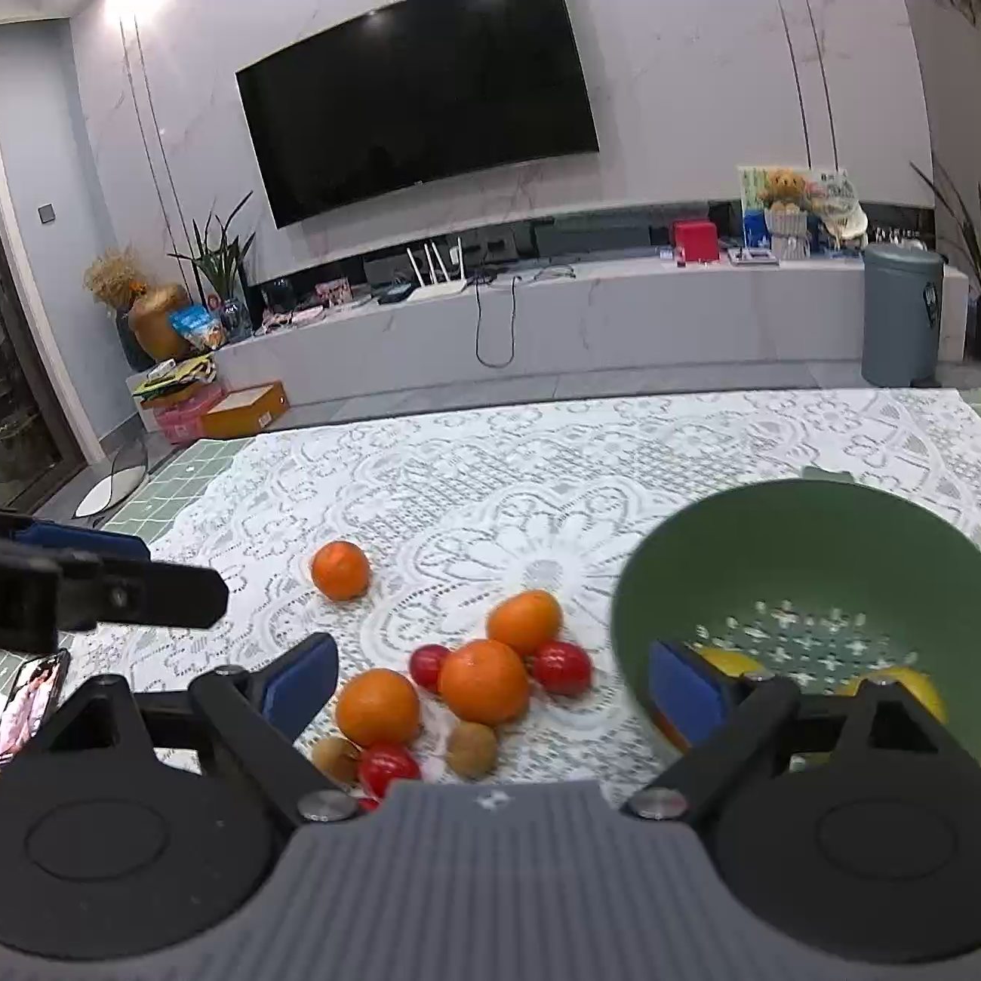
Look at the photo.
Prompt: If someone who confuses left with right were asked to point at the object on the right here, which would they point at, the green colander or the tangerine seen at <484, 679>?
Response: the tangerine

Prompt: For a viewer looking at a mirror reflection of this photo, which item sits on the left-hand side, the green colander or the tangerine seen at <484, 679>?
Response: the green colander

